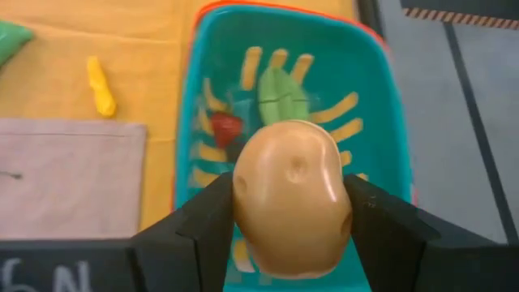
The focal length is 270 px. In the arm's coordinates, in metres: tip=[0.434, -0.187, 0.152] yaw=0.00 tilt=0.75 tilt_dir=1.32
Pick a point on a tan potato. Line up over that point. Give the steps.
Tan potato: pixel (293, 195)
Spot straight below the gripper: (284, 189)
Offset right in the image ≈ -0.004 m
Offset up in the image ≈ -0.006 m
Image right, in the arm's axes = (cos(yaw), sin(yaw)) = (cos(0.00), sin(0.00)) = (1.000, 0.000)
Image up, in the arm's axes = (-sin(yaw), cos(yaw)) = (0.000, 1.000)
Move = offset right × image right + offset up × image up = -0.004 × (1.000, 0.000) + (-0.006) × (0.000, 1.000) = (-0.004, -0.006) m
New position = tip + move = (0.434, -0.187) + (-0.004, -0.006) = (0.430, -0.193) m
Length of the move = √((-0.004)² + (-0.006)²) = 0.007 m
Lined up already (within 0.02 m)? 0.007 < 0.02, so yes
